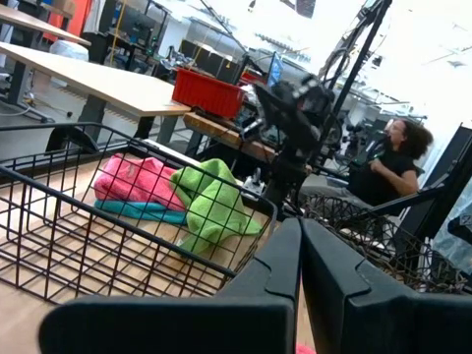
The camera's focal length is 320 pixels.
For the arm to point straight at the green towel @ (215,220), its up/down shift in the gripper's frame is 7 inches down.
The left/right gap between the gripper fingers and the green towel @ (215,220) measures 4 inches to the left.
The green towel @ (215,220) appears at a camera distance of 19 inches.
